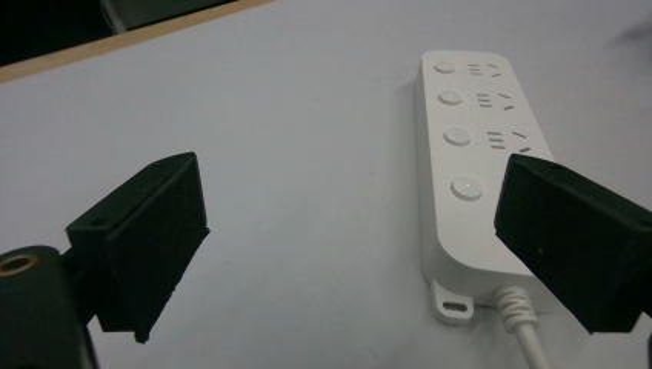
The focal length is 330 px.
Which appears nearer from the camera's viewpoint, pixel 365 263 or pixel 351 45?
pixel 365 263

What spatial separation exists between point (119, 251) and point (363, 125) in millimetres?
221

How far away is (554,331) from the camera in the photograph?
5.95 inches

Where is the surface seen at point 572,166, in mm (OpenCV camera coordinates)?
(166, -12, 223)

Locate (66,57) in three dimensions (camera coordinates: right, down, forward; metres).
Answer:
(-0.296, -0.145, 0.378)

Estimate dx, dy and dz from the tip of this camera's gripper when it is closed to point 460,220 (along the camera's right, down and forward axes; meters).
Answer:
(0.059, 0.022, 0.050)

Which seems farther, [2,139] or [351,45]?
[351,45]

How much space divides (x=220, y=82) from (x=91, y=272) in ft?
0.946

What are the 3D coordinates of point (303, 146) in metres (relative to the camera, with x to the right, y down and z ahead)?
(-0.017, -0.028, 0.247)

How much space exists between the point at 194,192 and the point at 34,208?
0.662 feet

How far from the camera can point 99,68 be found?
354 millimetres

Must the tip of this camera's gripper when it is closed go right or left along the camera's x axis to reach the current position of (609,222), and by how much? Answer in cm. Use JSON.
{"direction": "right", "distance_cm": 5.1}

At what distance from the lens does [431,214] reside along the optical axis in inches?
6.70

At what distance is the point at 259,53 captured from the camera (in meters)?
0.363

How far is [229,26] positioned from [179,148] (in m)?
0.238

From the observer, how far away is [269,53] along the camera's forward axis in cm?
36.0

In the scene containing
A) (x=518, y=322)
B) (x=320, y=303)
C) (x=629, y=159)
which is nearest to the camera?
(x=518, y=322)

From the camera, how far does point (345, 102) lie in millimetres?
287

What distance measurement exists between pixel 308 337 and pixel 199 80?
0.882ft

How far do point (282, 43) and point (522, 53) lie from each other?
0.254 meters

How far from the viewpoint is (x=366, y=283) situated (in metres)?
0.170

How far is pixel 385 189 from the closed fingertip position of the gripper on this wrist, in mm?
112

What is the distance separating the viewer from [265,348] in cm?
15.0

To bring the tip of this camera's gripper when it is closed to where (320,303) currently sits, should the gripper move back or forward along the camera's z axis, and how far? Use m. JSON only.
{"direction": "forward", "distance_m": 0.056}

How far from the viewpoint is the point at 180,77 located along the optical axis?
0.331m

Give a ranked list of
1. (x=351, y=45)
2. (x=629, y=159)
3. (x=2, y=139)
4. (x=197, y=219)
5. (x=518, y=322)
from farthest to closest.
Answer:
(x=351, y=45)
(x=2, y=139)
(x=629, y=159)
(x=518, y=322)
(x=197, y=219)

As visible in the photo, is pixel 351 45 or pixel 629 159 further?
pixel 351 45
